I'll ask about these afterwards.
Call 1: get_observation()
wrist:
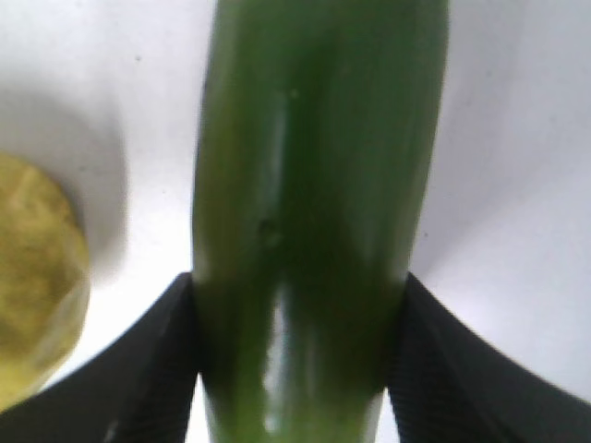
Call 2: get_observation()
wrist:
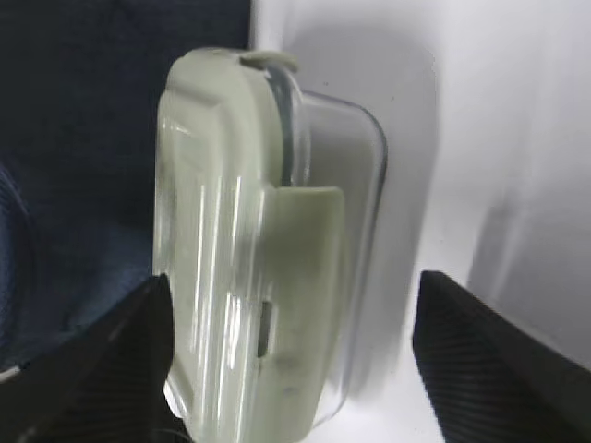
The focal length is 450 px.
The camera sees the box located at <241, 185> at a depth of 119mm.
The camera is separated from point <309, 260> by 125mm.
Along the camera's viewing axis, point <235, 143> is 120mm out.
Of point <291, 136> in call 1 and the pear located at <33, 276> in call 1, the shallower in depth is point <291, 136> in call 1.
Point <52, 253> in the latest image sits 214mm from the camera.
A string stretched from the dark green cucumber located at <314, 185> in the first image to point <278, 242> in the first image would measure 12mm.
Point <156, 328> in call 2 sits 106mm from the camera.
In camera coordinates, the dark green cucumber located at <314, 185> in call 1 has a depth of 73mm.
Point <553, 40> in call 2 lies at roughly 105mm from the camera.
